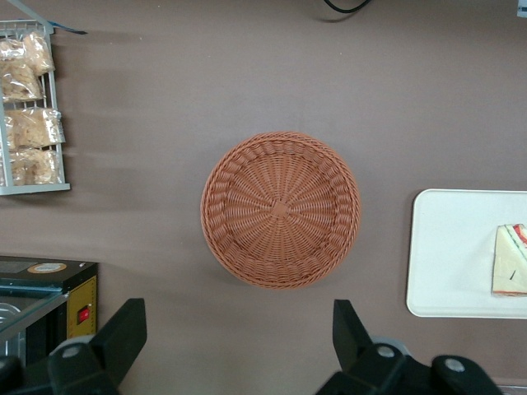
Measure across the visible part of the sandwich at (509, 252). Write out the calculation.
Physical size ≈ 14.7 cm
Edge pixels: (509, 225), (509, 295)
Size in the image = 295 - 225 = 70 px
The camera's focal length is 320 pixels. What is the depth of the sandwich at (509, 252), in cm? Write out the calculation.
Depth = focal length × physical size / size in the image = 320 × 14.7 / 70 = 67.2 cm
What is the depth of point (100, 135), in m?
0.631
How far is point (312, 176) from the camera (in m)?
0.622
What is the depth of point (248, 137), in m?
0.630
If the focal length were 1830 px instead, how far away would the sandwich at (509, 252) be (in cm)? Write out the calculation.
Depth = focal length × physical size / size in the image = 1830 × 14.7 / 70 = 384.3 cm
